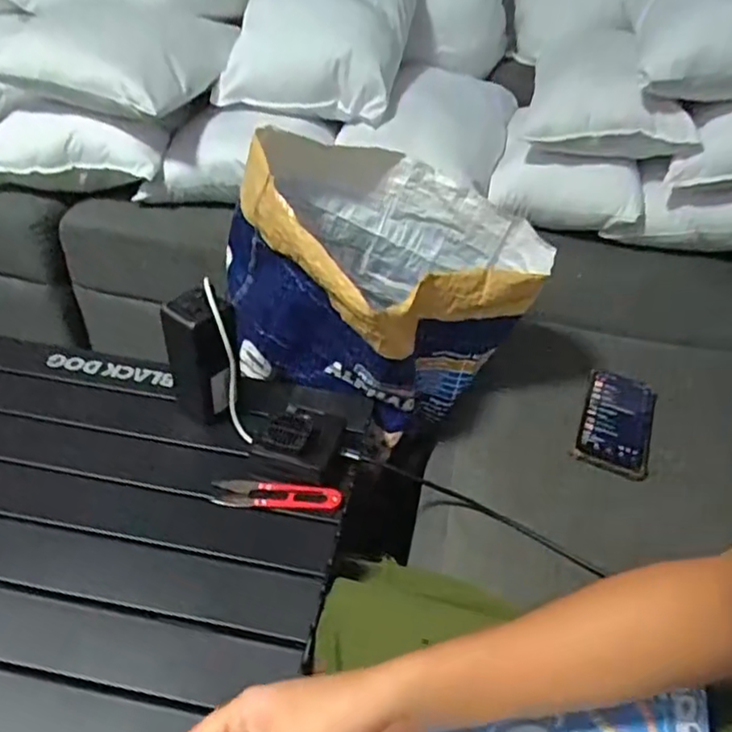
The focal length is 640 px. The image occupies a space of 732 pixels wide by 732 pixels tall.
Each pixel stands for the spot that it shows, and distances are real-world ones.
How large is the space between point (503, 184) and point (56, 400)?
803 mm

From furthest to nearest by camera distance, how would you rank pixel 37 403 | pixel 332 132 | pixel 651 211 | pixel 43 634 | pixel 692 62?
pixel 332 132 → pixel 651 211 → pixel 692 62 → pixel 37 403 → pixel 43 634

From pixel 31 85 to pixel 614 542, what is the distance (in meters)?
1.013

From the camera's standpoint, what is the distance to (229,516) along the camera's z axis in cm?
58.3

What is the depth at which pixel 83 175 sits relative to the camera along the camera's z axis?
3.463 ft

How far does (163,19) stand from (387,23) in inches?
16.44

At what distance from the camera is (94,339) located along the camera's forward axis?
4.109 ft

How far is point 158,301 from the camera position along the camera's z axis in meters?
1.139

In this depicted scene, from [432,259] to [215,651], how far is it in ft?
1.674

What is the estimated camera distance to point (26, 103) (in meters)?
1.063

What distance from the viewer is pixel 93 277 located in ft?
3.784

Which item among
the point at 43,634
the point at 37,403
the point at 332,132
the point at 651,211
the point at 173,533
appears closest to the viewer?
the point at 43,634

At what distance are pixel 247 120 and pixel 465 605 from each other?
2.738 feet

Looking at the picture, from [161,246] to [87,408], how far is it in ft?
1.443

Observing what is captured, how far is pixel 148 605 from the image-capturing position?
1.688ft

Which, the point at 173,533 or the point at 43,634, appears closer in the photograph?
the point at 43,634

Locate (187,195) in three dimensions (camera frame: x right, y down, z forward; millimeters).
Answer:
(-303, -289, 1093)

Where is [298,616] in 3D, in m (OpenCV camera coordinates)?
(-0.053, 0.198, 0.510)

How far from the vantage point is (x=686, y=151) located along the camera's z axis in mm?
977

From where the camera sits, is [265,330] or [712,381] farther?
[712,381]

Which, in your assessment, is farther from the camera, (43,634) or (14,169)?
(14,169)

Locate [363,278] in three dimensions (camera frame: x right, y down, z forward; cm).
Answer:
(-0.3, -11.8, 86.7)

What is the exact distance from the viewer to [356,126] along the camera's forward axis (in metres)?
1.121
